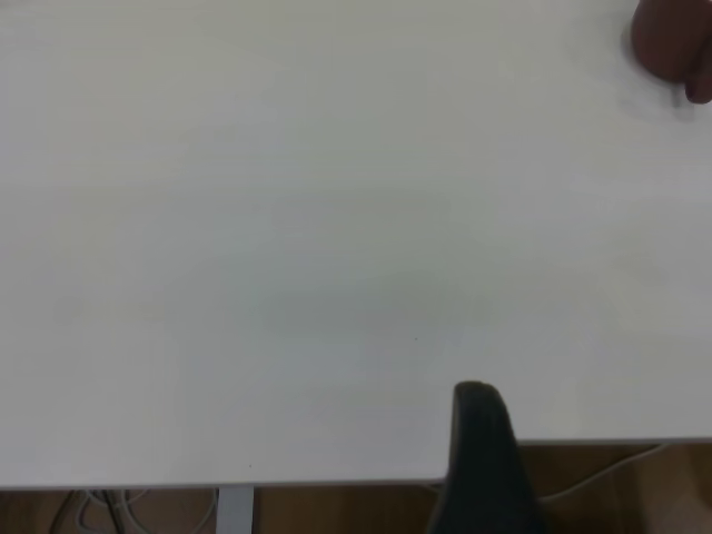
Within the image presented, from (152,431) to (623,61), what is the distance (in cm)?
47.8

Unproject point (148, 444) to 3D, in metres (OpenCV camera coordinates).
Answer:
(-0.144, 0.113, 0.459)

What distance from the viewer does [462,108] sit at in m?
0.567

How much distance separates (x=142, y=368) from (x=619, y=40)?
0.475 metres

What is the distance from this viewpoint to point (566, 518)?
1.226 metres

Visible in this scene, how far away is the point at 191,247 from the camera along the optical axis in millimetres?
518

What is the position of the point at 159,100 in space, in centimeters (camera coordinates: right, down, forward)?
(-17.1, -14.7, 57.5)

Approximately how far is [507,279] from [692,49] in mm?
223

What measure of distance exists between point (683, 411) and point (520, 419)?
0.360 feet

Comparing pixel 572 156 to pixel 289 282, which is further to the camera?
pixel 572 156

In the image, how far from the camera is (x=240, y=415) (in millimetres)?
465

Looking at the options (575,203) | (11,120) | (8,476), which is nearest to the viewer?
(8,476)

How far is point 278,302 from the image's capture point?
19.64 inches

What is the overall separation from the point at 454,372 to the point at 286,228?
16.8 cm

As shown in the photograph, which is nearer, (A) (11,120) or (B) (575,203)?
(B) (575,203)

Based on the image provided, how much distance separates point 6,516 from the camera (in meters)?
1.251

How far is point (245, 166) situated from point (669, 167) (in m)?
0.335

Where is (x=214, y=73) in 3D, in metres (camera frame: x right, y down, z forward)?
(-0.128, -0.172, 0.586)

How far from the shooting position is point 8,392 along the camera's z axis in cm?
47.5

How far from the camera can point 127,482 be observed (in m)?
0.449

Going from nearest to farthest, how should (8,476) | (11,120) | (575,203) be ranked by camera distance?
(8,476) → (575,203) → (11,120)

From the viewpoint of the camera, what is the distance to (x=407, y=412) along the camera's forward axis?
0.464 metres

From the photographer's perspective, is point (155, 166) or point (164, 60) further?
point (164, 60)
